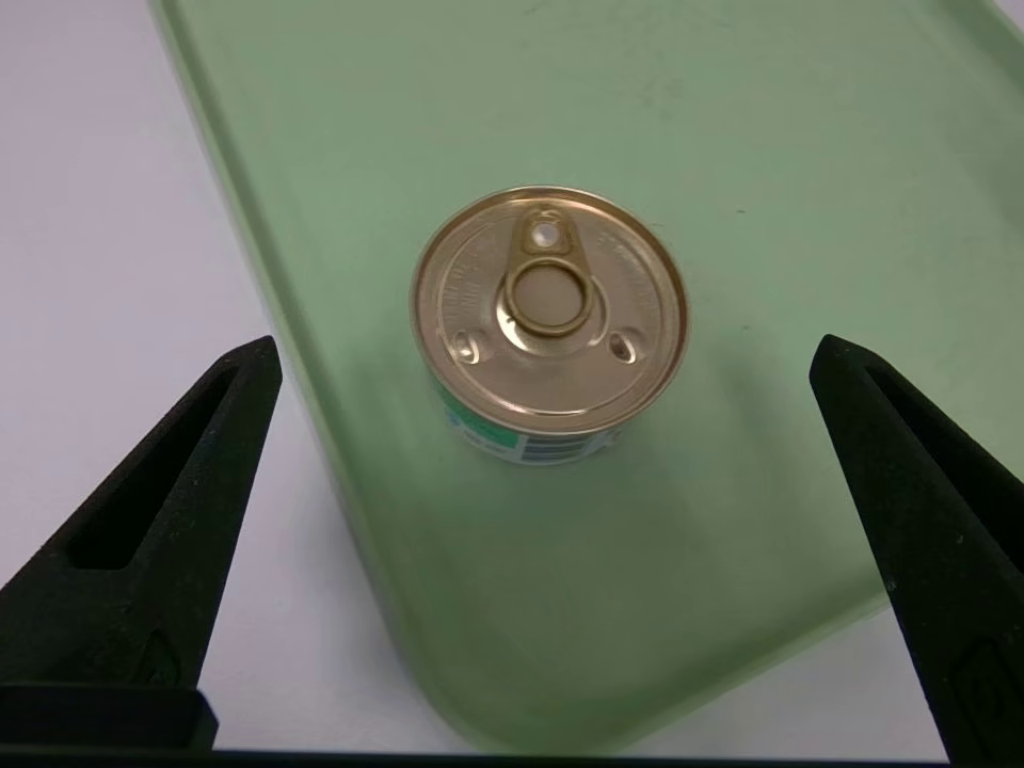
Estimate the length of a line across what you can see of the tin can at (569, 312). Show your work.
True size ~ 6.5 cm
Edge pixels: (430, 368), (676, 271)
Apparent size = sqrt((676 - 430)**2 + (368 - 271)**2) = 264 px
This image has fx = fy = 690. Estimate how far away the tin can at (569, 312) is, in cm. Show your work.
Distance from the camera = focal length * true size / apparent size = 690 * 6.5 / 264 = 17.0 cm
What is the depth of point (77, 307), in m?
0.199
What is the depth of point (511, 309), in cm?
16.3
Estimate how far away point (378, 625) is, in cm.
17.2
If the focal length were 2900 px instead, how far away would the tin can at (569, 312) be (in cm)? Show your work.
Distance from the camera = focal length * true size / apparent size = 2900 * 6.5 / 264 = 71.4 cm
